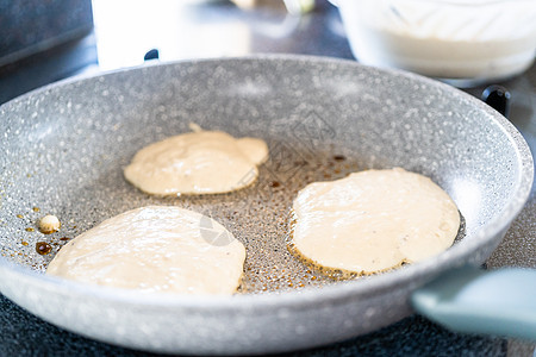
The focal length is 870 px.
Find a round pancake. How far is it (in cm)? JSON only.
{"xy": [154, 254], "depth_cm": 45.2}
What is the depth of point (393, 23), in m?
0.600
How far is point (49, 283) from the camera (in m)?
0.352
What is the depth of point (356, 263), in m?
0.458
